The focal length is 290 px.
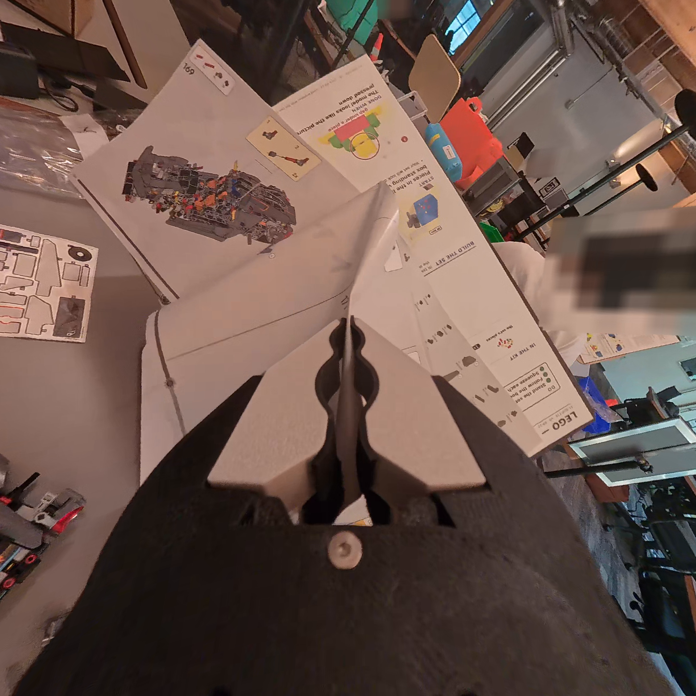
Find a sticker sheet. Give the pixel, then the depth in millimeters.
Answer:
(41, 286), 358 millimeters

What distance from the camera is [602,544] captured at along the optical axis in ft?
9.182

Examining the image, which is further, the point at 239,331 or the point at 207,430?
the point at 239,331

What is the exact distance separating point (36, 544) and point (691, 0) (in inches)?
297.46

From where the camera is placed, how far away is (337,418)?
5.23 inches

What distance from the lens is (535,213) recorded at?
337.2 cm

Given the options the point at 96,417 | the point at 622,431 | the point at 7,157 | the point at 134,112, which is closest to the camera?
the point at 96,417

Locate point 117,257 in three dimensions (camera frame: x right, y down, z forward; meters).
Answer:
(-0.337, -0.132, 0.427)

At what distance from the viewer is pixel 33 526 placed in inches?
9.81

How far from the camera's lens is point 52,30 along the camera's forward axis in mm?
517

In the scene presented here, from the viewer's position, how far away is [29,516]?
25.4 cm

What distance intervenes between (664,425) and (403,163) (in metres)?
1.150

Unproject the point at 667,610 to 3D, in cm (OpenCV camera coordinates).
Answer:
(193.6, 158.7, 176.7)

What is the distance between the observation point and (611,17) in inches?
179.37

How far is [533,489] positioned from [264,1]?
2811 mm

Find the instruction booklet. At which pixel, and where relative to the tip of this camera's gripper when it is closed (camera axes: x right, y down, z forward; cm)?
(263, 301), offset (-5.6, -1.6, 4.1)

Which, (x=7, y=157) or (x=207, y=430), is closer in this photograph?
(x=207, y=430)

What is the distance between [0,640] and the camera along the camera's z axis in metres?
0.242

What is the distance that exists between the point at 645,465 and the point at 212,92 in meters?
1.407

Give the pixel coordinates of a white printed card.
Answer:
(433, 226)
